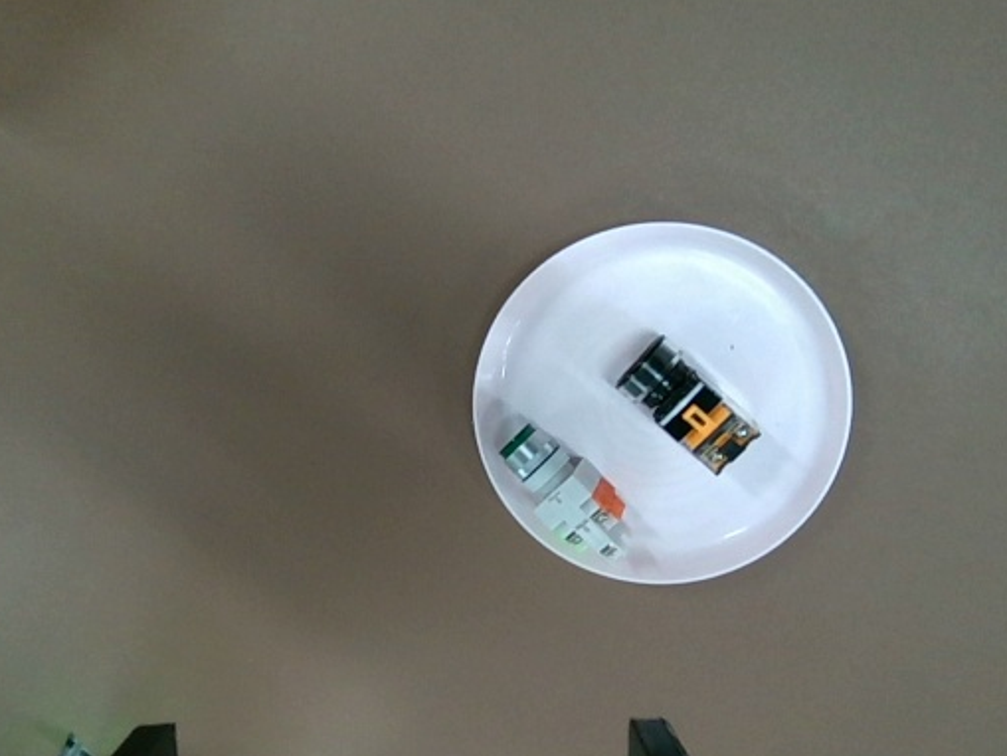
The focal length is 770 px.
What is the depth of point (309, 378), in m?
0.451
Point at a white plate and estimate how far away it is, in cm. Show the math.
Location: (740, 315)
Opposite edges: (473, 403), (851, 403)
Size in the image = 851 - 473 = 378 px
Physical size ~ 18.5 cm
Distance = focal length * physical size / size in the image = 770 * 18.5 / 378 = 37.7 cm
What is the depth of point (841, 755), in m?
0.416
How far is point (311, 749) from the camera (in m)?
0.519
